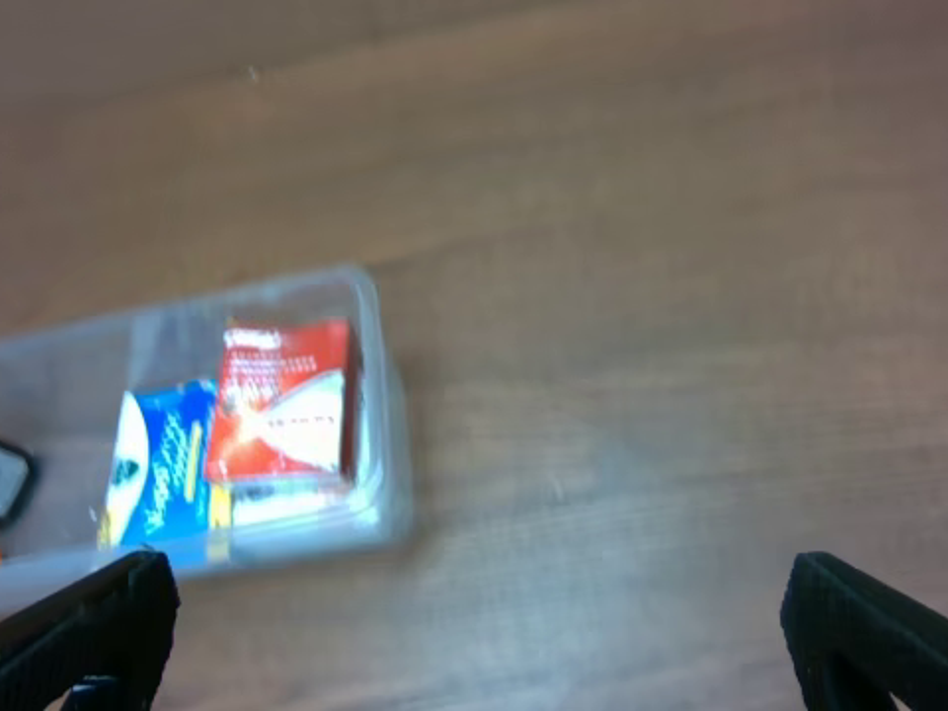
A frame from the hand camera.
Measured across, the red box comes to 0.07 m.
